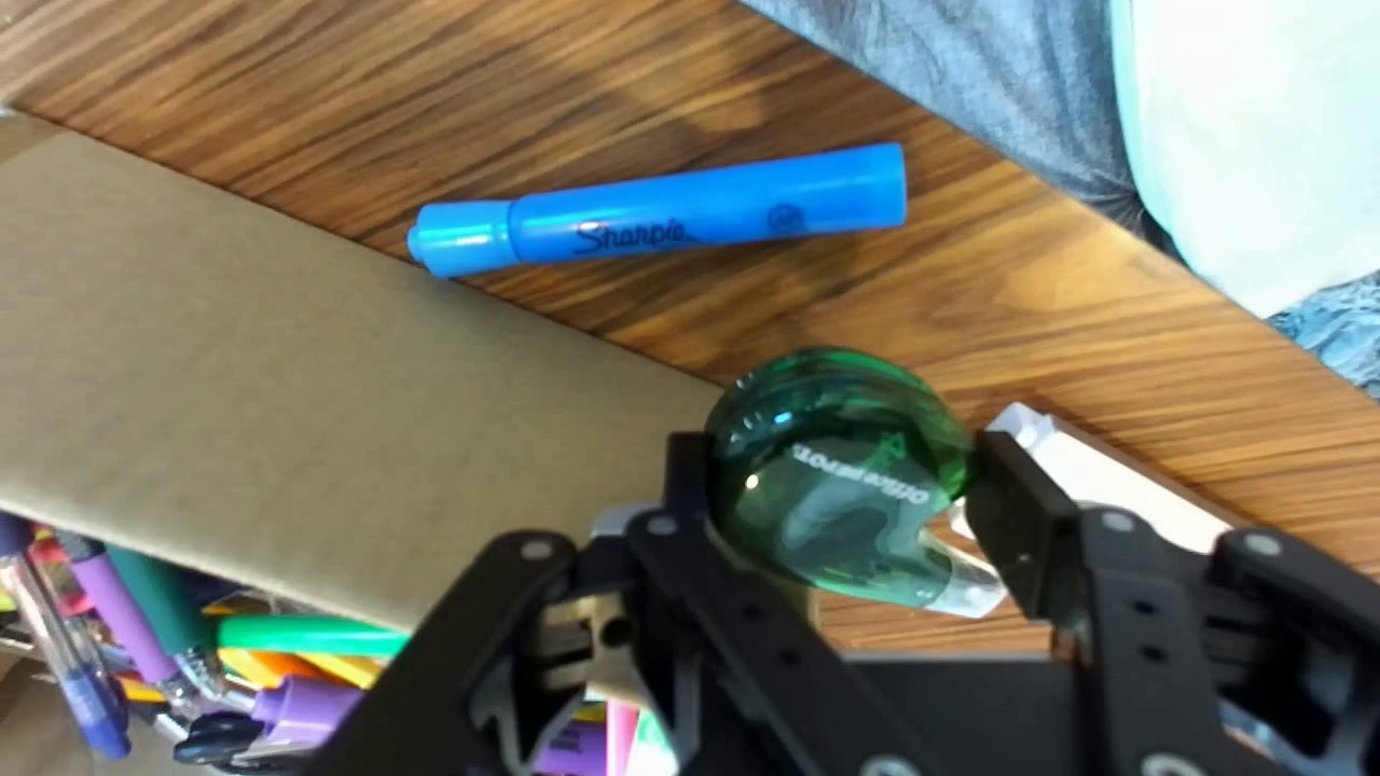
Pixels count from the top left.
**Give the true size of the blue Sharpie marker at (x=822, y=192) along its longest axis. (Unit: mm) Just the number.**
119

